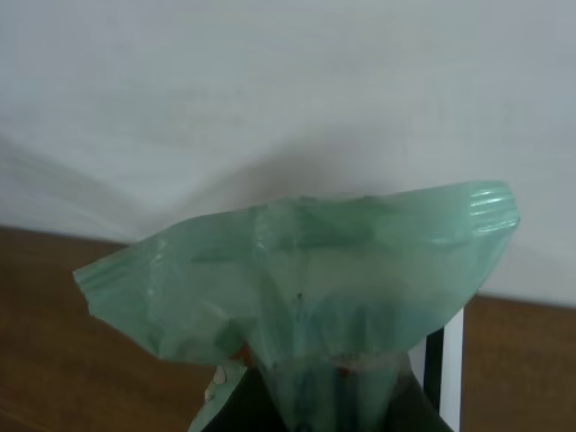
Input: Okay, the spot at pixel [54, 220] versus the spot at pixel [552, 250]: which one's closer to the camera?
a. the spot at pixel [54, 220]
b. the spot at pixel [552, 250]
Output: b
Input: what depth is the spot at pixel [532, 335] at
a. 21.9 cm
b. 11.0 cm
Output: a
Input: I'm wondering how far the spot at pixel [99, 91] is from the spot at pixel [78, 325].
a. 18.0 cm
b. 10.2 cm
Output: a
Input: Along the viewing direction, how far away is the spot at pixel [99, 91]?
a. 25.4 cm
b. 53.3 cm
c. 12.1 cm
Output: a
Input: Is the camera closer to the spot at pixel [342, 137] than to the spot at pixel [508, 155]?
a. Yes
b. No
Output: b
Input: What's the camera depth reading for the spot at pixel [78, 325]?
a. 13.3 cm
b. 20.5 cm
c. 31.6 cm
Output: c
